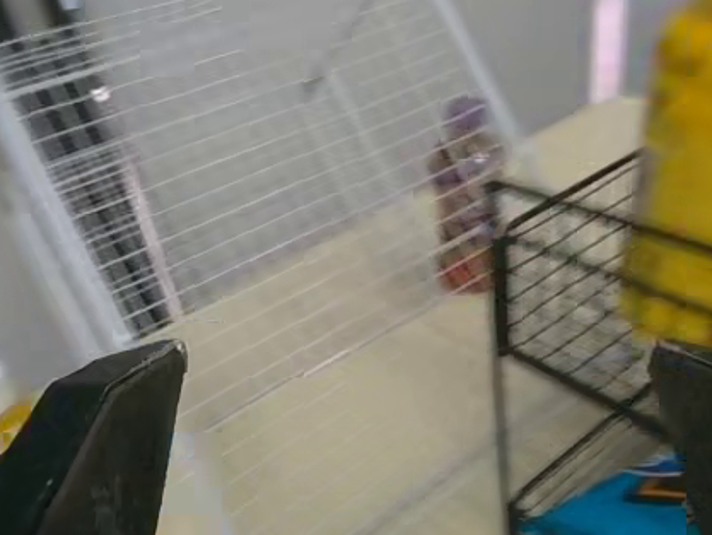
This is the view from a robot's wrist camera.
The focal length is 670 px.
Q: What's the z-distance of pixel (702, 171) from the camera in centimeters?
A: The z-distance from the camera to pixel (702, 171) is 21.6 centimeters.
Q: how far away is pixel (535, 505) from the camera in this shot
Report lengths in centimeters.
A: Relative to the camera, pixel (535, 505) sits at a depth of 36.9 centimeters.
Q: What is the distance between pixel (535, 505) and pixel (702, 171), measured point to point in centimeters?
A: The distance separating pixel (535, 505) and pixel (702, 171) is roughly 22.5 centimeters.
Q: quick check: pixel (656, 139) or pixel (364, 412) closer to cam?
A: Between pixel (656, 139) and pixel (364, 412), the one that comes first in depth is pixel (656, 139).
